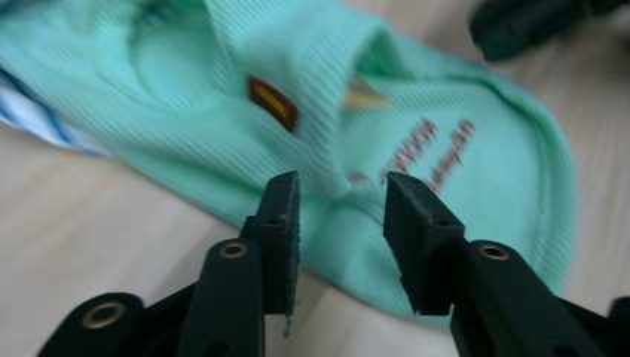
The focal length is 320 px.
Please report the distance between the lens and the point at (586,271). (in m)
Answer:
Around 0.144 meters
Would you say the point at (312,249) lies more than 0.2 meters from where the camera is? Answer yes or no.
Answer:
No
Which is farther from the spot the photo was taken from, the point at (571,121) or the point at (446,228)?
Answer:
The point at (571,121)
